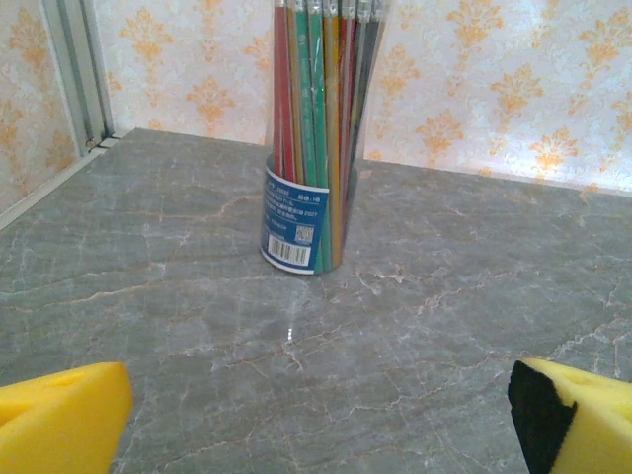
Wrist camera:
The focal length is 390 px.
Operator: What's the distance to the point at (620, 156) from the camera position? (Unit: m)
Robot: About 0.471 meters from the camera.
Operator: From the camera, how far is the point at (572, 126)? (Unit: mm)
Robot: The depth is 456 millimeters.
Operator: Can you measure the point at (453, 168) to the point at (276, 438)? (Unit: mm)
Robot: Roughly 413 millimeters in a straight line.
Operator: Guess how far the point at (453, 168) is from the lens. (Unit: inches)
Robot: It's roughly 19.6 inches from the lens.
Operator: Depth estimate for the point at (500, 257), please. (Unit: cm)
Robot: The camera is 33.8 centimeters from the point at (500, 257).
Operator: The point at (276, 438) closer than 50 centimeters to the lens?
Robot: Yes.
